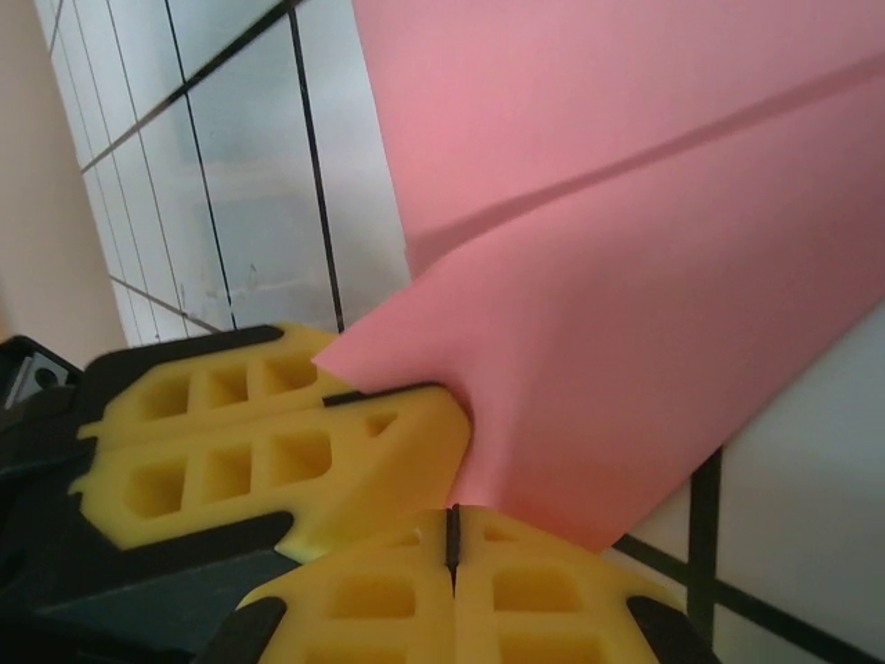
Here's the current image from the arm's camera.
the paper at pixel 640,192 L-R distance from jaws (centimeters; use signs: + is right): +2.2
